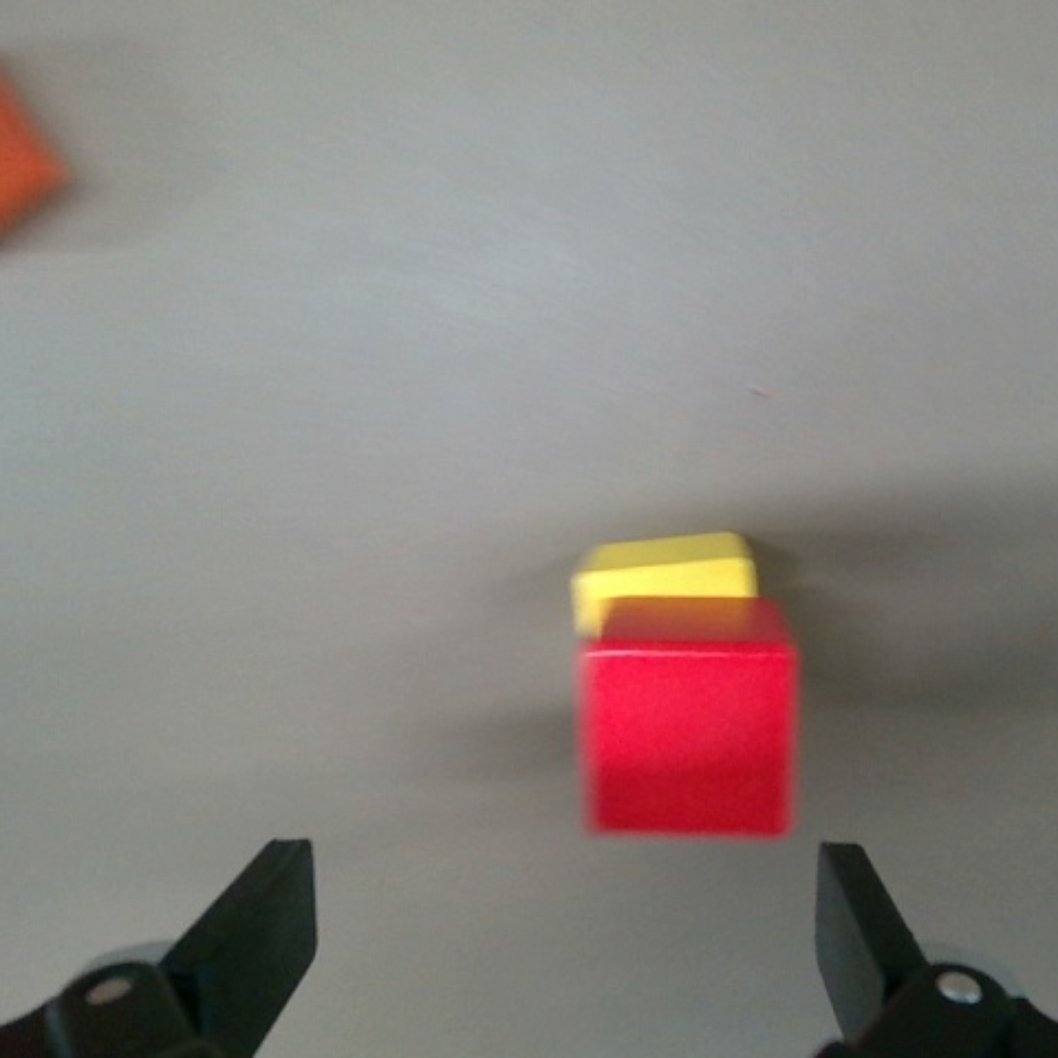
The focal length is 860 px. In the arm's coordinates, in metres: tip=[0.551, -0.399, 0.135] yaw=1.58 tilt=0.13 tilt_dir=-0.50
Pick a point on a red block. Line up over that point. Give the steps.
Red block: pixel (688, 732)
Where the gripper would land: (593, 743)
Offset right in the picture ≈ 0.024 m
Offset up in the picture ≈ 0.003 m
Picture right, in the arm's axes = (cos(yaw), sin(yaw)) = (cos(1.58), sin(1.58)) = (-0.009, 1.000)
Picture up, in the arm's axes = (-sin(yaw), cos(yaw)) = (-1.000, -0.009)
Move = offset right × picture right + offset up × picture up = 0.024 × (-0.009, 1.000) + 0.003 × (-1.000, -0.009) = (-0.003, 0.024) m
New position = tip + move = (0.551, -0.399) + (-0.003, 0.024) = (0.548, -0.375) m
Distance to move = √((-0.003)² + 0.024²) = 0.024 m
Already lined up (within 0.02 m)? 0.024 ≥ 0.02, so no
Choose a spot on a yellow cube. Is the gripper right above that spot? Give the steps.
Yellow cube: pixel (671, 576)
Where the gripper would land: (593, 743)
Offset right in the picture ≈ 0.019 m
Offset up in the picture ≈ 0.029 m
Picture right, in the arm's axes = (cos(yaw), sin(yaw)) = (cos(1.58), sin(1.58)) = (-0.009, 1.000)
Picture up, in the arm's axes = (-sin(yaw), cos(yaw)) = (-1.000, -0.009)
Move = offset right × picture right + offset up × picture up = 0.019 × (-0.009, 1.000) + 0.029 × (-1.000, -0.009) = (-0.029, 0.019) m
New position = tip + move = (0.551, -0.399) + (-0.029, 0.019) = (0.522, -0.380) m
Distance to move = √((-0.029)² + 0.019²) = 0.035 m
Lined up (within 0.02 m)? 0.035 ≥ 0.02, so no
